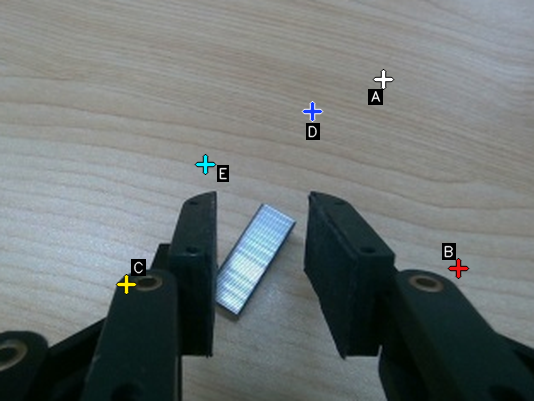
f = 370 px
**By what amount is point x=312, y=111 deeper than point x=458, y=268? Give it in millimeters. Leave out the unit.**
22

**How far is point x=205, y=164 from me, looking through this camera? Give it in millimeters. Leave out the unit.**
138

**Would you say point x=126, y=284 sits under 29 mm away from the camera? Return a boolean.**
false

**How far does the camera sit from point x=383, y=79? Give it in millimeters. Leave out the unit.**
159

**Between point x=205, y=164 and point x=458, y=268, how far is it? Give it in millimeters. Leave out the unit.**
94

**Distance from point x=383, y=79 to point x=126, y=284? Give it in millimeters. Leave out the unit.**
135

